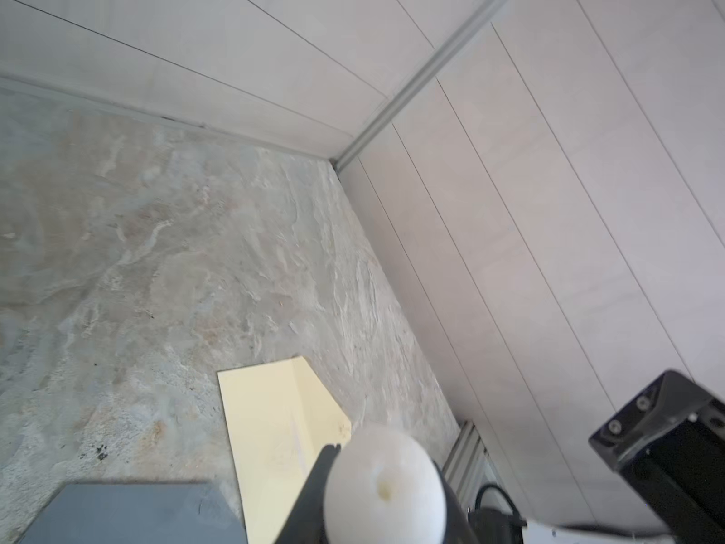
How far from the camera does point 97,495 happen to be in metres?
0.251

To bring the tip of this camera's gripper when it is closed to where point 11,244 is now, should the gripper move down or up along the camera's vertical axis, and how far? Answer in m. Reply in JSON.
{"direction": "up", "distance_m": 0.081}

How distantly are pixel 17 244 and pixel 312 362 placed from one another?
0.348 meters

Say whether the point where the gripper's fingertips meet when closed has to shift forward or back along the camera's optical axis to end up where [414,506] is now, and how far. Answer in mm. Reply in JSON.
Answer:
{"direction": "back", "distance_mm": 38}

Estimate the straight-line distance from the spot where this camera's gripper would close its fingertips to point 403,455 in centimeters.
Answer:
4.1

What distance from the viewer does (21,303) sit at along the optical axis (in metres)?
0.281

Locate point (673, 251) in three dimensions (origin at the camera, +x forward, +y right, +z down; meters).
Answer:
(0.525, 0.549, -0.032)

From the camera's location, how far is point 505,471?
28.60 inches

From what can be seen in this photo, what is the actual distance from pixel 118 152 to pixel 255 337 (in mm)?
288

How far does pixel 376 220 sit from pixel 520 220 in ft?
1.173

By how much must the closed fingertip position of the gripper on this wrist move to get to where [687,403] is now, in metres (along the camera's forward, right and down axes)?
(0.069, 0.179, 0.012)

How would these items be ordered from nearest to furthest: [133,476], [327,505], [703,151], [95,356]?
[327,505], [133,476], [95,356], [703,151]

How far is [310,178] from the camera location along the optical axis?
0.713 m

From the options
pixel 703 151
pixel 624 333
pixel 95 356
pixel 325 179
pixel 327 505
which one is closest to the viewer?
pixel 327 505

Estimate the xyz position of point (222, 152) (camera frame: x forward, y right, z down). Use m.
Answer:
(0.550, -0.245, -0.193)

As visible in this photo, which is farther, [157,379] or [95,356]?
[157,379]

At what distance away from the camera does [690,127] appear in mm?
500

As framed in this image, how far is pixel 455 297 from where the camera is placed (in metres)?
0.746

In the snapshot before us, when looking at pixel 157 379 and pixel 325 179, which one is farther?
pixel 325 179

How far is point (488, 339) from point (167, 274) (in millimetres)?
654

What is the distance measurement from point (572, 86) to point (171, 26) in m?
0.658

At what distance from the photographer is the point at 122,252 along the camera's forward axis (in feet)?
1.180

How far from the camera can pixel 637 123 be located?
53.4cm

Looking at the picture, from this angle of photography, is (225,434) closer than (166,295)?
Yes

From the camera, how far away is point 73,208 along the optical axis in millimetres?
346

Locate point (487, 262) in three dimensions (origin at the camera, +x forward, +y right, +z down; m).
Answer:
(0.696, 0.289, -0.018)

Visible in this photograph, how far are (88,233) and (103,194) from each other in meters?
0.057
